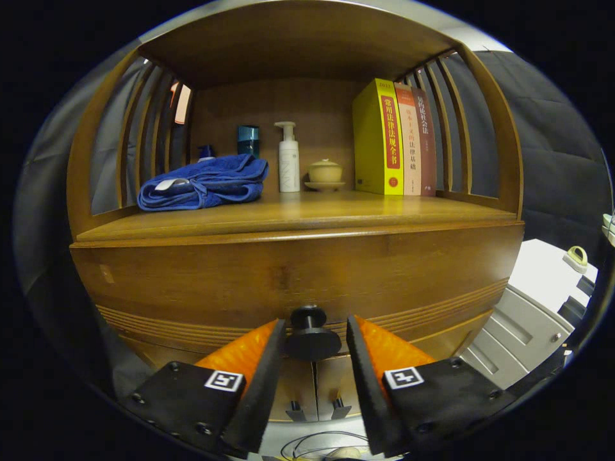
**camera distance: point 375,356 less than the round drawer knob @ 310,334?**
yep

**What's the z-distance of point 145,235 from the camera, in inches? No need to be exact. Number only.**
5

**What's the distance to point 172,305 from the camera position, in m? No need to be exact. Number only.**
0.14

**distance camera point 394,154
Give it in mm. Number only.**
333

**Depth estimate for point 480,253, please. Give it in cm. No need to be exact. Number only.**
15

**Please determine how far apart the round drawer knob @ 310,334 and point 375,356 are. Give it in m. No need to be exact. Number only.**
0.05

